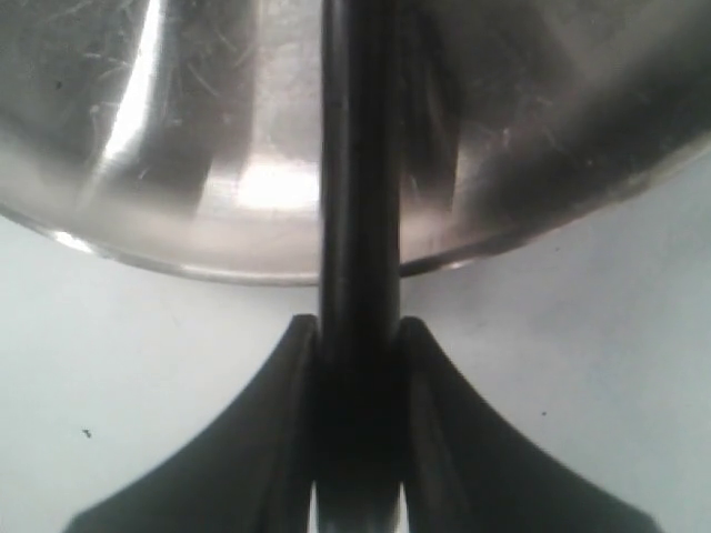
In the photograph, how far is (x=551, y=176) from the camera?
0.115 m

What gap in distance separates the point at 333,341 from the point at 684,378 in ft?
0.277

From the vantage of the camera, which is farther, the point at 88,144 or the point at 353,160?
the point at 88,144

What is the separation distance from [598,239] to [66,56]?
0.415 ft

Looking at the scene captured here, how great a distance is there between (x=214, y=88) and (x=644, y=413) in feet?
0.412

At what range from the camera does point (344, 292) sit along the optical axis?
0.098 meters

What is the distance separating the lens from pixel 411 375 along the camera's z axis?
9.3 cm

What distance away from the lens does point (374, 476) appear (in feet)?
0.329

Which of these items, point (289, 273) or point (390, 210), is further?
point (289, 273)

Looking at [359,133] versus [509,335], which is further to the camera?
[509,335]

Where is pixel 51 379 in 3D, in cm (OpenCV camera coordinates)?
(-9.1, 4.1, 16.6)

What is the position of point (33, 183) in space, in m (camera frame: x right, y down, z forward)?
(-0.082, -0.015, 0.141)

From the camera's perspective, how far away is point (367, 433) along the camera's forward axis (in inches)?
3.91

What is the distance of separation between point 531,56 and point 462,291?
53 millimetres

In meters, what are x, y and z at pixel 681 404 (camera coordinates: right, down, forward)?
(0.076, 0.037, 0.128)

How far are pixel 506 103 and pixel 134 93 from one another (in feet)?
0.273

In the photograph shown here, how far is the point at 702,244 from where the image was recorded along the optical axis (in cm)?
11.5

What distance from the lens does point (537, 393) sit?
13.5 centimetres

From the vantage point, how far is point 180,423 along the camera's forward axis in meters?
0.162

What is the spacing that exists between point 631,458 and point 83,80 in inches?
6.29

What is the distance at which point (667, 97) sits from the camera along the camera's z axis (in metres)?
0.105
